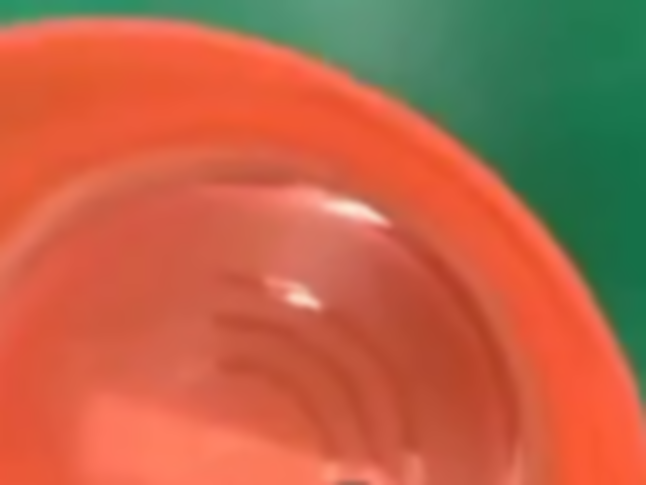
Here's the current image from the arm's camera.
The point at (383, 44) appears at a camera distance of 6.3 inches.
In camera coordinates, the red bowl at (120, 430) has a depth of 6.2 inches.
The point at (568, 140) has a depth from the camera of 6.0 inches.
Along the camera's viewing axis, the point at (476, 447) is 5.8 inches out.
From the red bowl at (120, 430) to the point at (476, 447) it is 2.0 inches.
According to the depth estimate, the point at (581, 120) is 6.0 inches from the camera.
